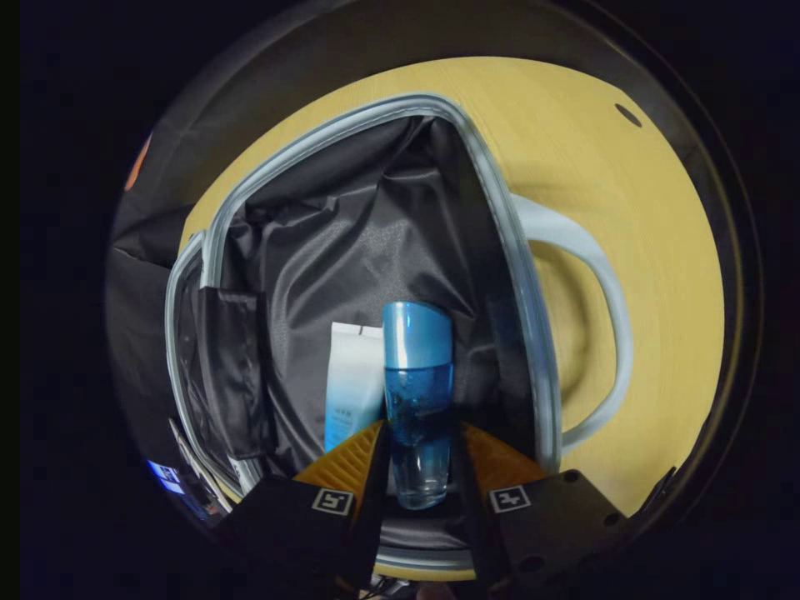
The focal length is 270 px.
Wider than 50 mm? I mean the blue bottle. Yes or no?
No
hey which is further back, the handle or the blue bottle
The handle
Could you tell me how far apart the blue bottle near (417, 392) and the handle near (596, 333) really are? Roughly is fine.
183 mm
